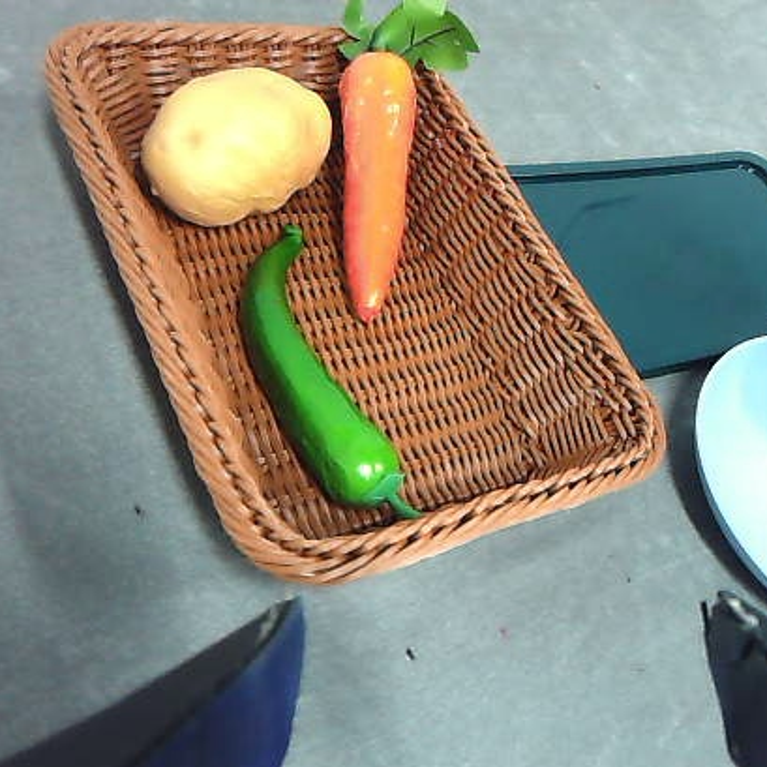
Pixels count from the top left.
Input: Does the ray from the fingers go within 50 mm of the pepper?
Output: no
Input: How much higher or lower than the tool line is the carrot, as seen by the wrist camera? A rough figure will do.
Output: 59 mm up
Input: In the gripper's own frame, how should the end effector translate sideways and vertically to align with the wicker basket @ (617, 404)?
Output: 49 mm to the right / 44 mm down
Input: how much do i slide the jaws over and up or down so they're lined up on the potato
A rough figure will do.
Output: 123 mm to the left / 66 mm up
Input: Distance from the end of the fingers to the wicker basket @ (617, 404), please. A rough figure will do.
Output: 264 mm
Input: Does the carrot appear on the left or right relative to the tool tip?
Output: left
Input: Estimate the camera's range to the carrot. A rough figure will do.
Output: 421 mm
